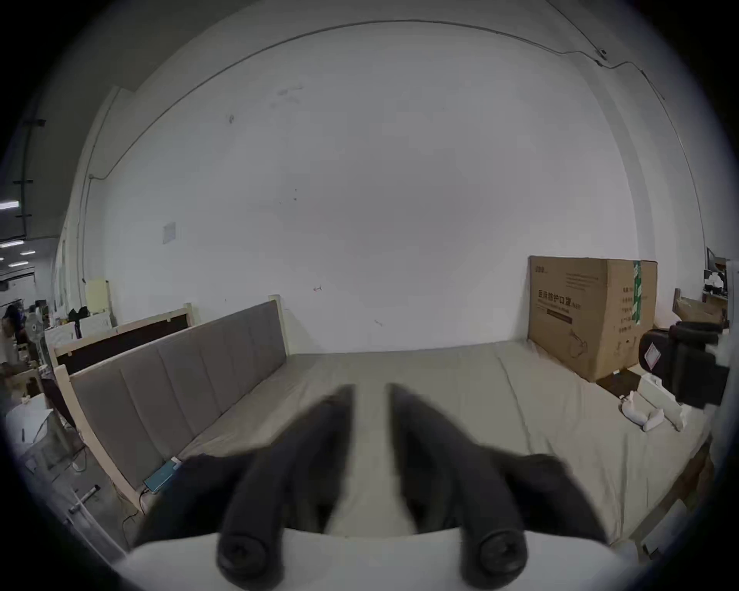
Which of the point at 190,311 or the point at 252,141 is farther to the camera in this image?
the point at 190,311

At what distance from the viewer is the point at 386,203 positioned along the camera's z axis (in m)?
1.12

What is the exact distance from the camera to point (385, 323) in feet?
4.00

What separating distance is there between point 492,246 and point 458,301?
37.0cm

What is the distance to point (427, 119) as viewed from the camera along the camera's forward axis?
99.2cm

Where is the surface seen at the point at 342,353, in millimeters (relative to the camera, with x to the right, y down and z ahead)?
(-160, 334, 1261)

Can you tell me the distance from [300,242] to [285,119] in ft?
2.91

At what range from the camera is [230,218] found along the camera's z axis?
4.002 ft

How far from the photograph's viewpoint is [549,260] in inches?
34.32

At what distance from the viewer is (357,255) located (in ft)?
3.87

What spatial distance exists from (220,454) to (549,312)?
1.51 meters

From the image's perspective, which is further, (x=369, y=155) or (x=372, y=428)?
(x=369, y=155)

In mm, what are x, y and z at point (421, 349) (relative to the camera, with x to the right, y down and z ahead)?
(294, 301, 1207)

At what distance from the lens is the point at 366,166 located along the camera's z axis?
3.575ft

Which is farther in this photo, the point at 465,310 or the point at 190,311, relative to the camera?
the point at 190,311

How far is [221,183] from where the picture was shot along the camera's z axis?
1183 millimetres

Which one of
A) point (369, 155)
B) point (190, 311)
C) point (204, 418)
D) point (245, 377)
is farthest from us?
point (190, 311)

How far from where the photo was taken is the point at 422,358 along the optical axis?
1.08m

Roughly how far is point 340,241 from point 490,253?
0.84 meters

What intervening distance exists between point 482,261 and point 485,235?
14.6 centimetres

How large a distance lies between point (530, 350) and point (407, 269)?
31.76 inches

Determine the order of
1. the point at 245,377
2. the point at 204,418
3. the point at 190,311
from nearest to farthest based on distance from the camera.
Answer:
the point at 204,418 < the point at 245,377 < the point at 190,311

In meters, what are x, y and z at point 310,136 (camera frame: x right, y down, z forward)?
(-0.365, -0.984, 1.083)
